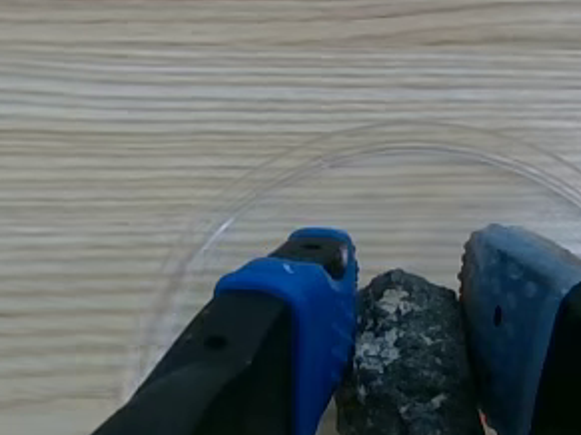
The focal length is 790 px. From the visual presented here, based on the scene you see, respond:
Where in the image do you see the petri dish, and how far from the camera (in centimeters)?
(414, 200), 14.1 centimeters

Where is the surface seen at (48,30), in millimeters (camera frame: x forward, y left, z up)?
(169, 50, 39)

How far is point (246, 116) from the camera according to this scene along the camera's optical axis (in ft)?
0.503

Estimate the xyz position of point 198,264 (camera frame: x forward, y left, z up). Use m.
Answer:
(0.141, 0.016, -0.008)

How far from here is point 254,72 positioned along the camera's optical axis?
15.7 cm

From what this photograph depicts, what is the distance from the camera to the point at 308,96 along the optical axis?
153 mm

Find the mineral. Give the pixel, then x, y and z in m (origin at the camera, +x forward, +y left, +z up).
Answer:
(414, 382), at (0.130, -0.021, -0.028)

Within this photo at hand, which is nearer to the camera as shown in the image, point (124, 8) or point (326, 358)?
point (326, 358)

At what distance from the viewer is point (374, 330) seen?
137 millimetres

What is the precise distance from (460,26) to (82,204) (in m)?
0.081

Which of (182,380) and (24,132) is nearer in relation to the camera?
(182,380)

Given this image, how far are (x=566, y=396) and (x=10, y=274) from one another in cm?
9.9

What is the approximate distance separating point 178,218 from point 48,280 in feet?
0.085

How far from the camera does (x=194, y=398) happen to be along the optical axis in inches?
3.50

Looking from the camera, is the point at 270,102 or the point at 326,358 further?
the point at 270,102

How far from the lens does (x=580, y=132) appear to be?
0.142 metres

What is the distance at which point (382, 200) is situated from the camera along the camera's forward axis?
142 millimetres

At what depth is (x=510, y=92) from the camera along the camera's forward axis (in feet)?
0.485
